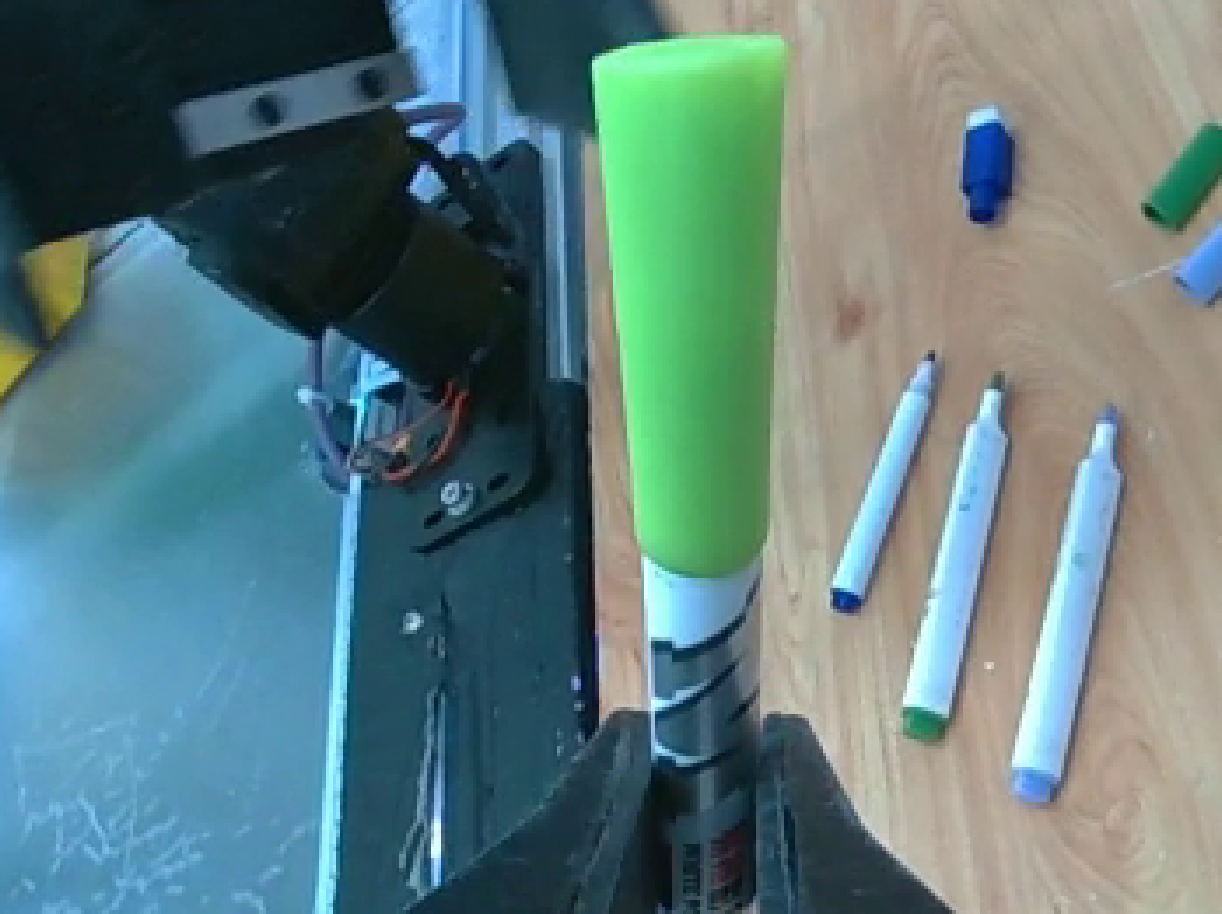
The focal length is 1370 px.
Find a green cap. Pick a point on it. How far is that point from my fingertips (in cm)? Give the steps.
Where the fingertips would meet: at (711, 748), depth ≈ 14.9 cm
Green cap: at (684, 106), depth ≈ 8.4 cm
Ahead = object depth - fingertip depth = 8.4 - 14.9 = -6.5 cm
Right of the fingertips ≈ 0.1 cm
Down from the fingertips ≈ -4.8 cm
Distance = √(ahead² + right² + down²) = √((-6.5)² + 0.1² + (-4.8)²) = 8.1 cm
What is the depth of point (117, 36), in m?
0.23
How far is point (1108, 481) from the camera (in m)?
0.37
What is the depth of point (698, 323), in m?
0.09
